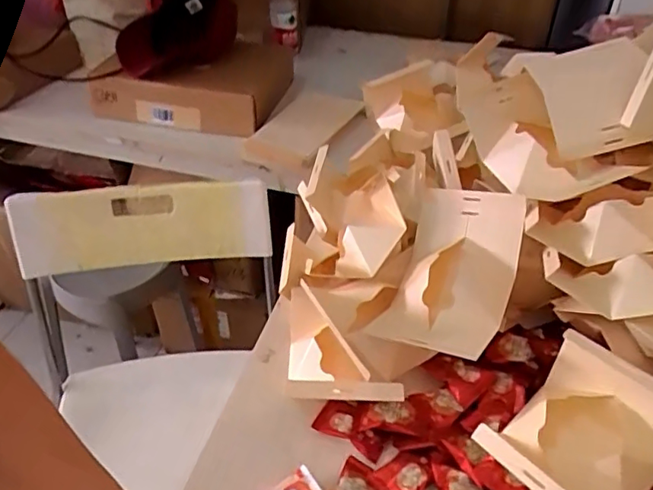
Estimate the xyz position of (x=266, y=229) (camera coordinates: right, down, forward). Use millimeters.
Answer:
(-101, -26, 953)

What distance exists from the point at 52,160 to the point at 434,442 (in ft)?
4.34

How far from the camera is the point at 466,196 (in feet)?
2.18

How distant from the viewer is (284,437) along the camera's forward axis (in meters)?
0.61

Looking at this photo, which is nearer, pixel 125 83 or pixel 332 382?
pixel 332 382

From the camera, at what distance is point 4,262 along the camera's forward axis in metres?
1.39

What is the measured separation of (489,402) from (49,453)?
460mm

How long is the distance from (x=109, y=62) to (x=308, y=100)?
1.282 feet

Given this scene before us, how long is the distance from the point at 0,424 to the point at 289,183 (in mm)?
741

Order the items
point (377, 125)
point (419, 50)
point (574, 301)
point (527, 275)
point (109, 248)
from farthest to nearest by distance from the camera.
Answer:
point (419, 50)
point (377, 125)
point (109, 248)
point (527, 275)
point (574, 301)

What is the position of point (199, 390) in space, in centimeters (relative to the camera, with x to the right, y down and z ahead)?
(-21.4, 24.6, 94.8)

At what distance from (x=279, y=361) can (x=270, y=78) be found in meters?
0.73

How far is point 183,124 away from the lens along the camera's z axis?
42.42 inches

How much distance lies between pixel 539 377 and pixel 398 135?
49.5cm

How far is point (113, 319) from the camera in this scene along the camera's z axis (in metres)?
1.13

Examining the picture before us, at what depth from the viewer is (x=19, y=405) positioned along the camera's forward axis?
343 millimetres

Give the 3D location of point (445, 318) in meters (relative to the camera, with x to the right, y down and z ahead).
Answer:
(0.125, 0.077, 0.588)

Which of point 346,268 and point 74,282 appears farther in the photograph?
point 74,282

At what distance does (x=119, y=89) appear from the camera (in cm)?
109.3

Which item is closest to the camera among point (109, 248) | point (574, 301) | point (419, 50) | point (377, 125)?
point (574, 301)

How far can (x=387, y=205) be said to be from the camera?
2.336 feet

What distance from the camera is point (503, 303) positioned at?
0.59 metres

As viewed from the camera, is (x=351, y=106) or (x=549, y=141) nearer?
(x=549, y=141)
